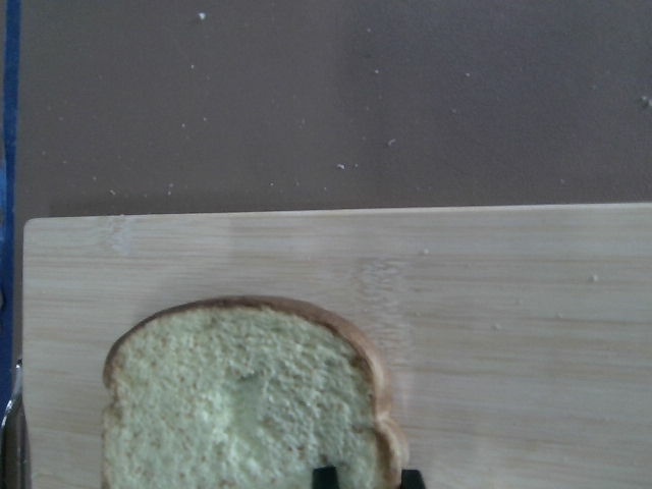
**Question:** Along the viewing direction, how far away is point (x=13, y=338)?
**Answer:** 23.5 centimeters

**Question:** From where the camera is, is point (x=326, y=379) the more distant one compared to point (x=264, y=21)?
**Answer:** no

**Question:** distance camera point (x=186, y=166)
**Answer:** 20.8 centimeters

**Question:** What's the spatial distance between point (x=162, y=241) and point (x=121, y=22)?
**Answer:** 10.9 centimeters

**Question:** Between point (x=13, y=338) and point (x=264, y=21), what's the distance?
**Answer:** 19.6 centimeters

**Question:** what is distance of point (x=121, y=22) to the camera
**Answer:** 21.9 centimeters

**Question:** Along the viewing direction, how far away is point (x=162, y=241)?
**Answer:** 19.4 centimeters

